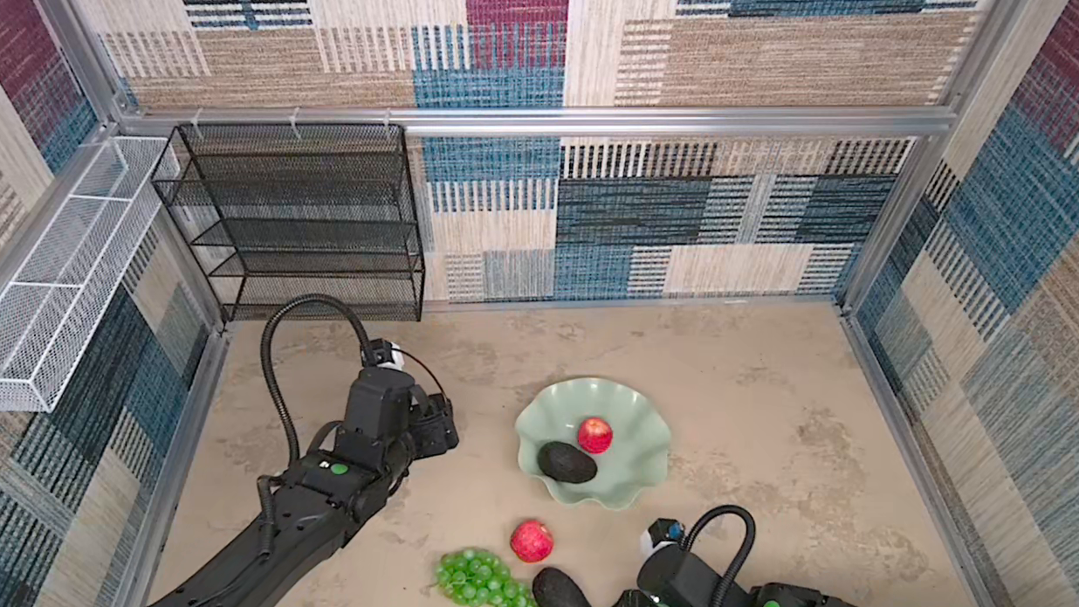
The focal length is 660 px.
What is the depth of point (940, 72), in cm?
94.3
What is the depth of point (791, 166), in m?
1.06
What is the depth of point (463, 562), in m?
0.88
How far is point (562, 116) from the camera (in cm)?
98.1
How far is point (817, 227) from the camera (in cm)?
116.0
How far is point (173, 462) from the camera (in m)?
1.08
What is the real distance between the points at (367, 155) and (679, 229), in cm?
54.4
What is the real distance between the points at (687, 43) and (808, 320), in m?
0.57
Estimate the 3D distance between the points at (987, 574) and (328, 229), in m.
1.14
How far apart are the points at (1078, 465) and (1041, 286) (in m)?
0.22
